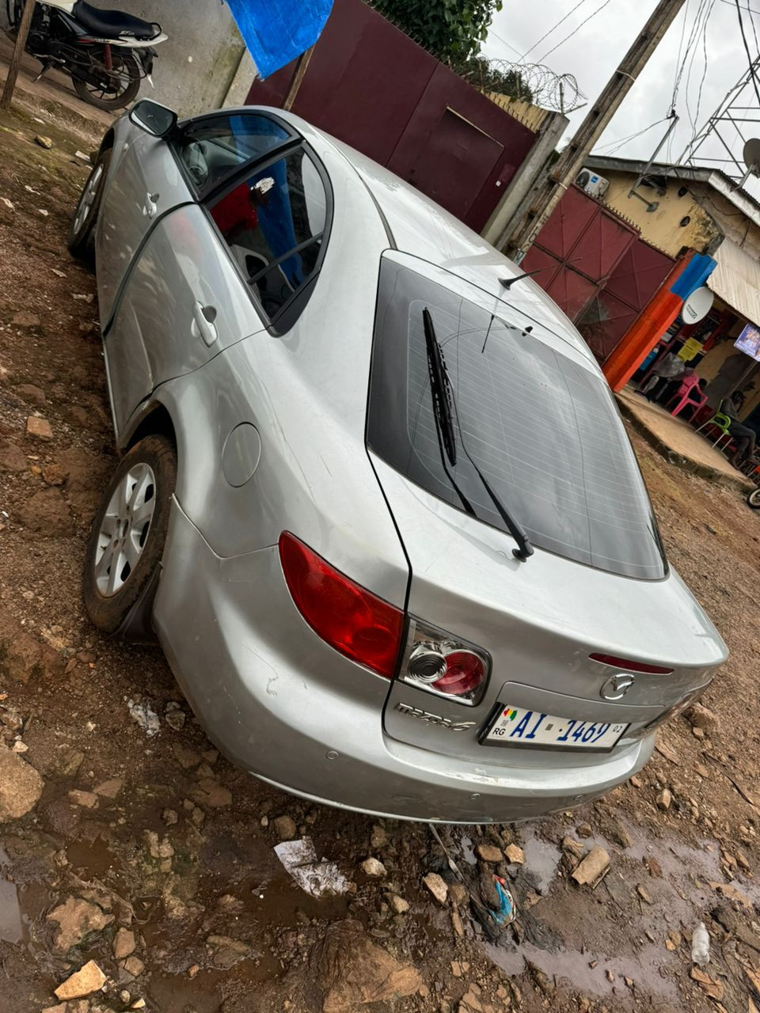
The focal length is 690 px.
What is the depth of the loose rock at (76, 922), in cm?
159.8
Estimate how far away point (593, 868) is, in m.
2.639
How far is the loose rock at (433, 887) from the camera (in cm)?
221.5
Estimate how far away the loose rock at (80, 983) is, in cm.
150.5
